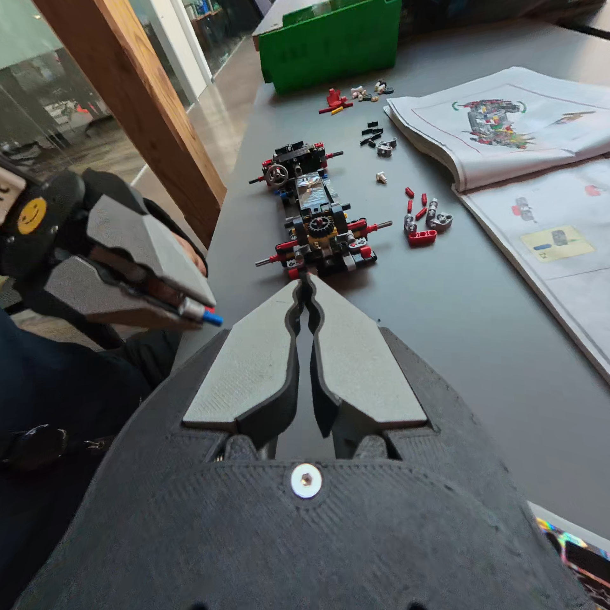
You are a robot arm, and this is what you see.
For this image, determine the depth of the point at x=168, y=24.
Roughly 358.9 centimetres.
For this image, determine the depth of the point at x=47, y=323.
Roughly 145.3 centimetres.
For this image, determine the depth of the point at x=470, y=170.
Roughly 24.7 centimetres.
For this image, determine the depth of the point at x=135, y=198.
Roughly 14.2 centimetres.
